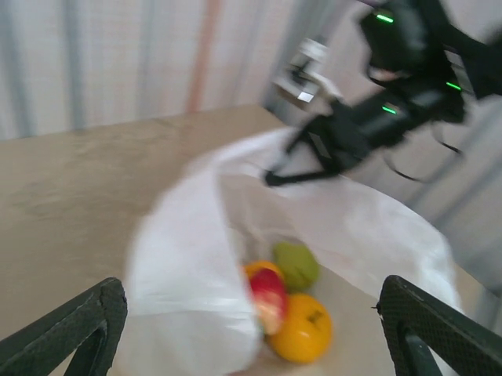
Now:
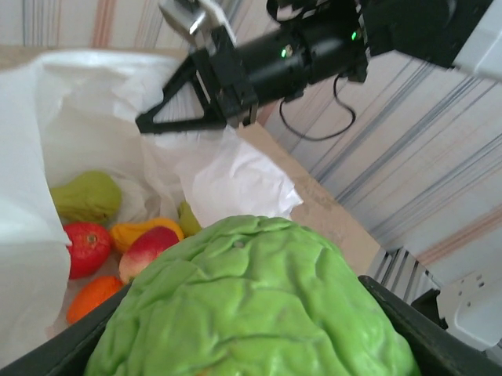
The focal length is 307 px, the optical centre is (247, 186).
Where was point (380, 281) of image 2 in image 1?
[487, 323]
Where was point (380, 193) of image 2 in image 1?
[472, 225]
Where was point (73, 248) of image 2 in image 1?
hidden
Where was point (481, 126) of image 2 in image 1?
out of view
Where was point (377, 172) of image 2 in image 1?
[466, 204]
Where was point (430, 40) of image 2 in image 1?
out of view
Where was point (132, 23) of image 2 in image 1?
[216, 89]
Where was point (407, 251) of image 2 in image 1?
out of view
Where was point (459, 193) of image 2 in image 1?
out of view
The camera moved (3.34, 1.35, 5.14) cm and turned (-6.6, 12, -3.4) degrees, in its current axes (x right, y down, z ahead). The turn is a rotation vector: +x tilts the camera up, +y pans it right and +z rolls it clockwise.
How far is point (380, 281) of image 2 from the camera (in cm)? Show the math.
In image 1: (487, 323)
Lens distortion: small
With the camera's turn undone = (487, 323) rotated by (6.6, -12, 3.4) degrees = (384, 279)
Parallax in x = 384 - 380 = 4 px, too small to triangulate
Estimated depth ≈ 60.1 cm
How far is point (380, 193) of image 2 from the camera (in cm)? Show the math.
In image 1: (472, 225)
Lens distortion: small
With the camera's turn undone = (472, 225) rotated by (6.6, -12, 3.4) degrees = (382, 197)
Parallax in y = 197 - 193 = 4 px, too small to triangulate
Estimated depth ≈ 71.0 cm
